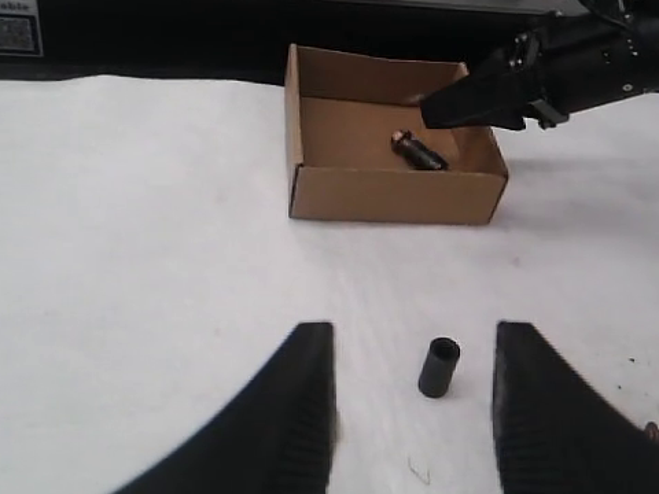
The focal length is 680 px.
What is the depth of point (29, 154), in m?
0.466
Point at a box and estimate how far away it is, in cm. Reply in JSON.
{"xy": [348, 100], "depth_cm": 58.9}
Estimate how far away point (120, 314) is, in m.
0.386
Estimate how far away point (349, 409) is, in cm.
37.1
